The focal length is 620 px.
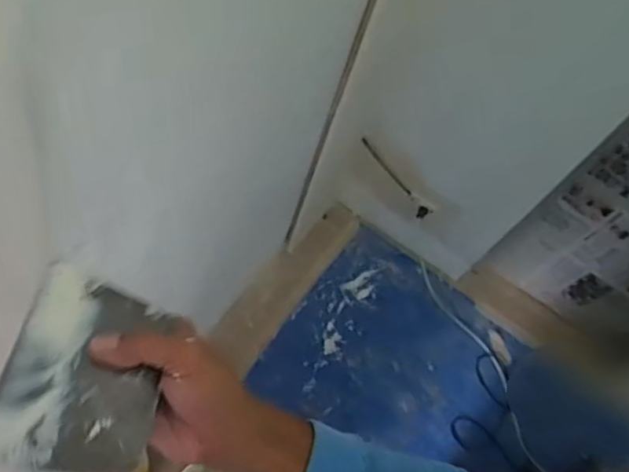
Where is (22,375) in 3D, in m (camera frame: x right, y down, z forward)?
(-0.177, 0.085, 0.354)

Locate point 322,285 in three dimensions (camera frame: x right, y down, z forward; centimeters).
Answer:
(2.9, 20.8, 259.3)

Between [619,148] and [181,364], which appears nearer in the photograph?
[181,364]

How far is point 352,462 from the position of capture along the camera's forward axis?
1.440 feet

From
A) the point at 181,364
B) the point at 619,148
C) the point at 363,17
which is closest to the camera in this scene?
the point at 181,364

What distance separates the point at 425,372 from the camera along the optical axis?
2.436m

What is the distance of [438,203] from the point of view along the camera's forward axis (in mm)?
2485

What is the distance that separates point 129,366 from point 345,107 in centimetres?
200.6

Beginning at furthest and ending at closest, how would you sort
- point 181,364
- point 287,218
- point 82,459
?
point 287,218
point 181,364
point 82,459

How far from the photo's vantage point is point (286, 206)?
7.270 ft

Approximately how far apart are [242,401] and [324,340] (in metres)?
2.115

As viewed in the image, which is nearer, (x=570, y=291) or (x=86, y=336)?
(x=86, y=336)

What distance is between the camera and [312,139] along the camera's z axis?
1.914 metres

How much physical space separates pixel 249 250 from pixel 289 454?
188.0 cm

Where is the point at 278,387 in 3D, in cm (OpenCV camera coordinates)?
(-13.9, 57.6, 232.3)

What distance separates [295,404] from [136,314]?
1982mm

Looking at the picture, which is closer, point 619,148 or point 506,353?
point 619,148

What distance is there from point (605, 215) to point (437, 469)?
1.913m

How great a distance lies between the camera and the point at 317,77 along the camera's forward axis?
171.2 centimetres

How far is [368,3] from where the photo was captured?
57.19 inches

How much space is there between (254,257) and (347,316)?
508mm

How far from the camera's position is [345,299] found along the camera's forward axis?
260.3cm

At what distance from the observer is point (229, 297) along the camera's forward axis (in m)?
2.297
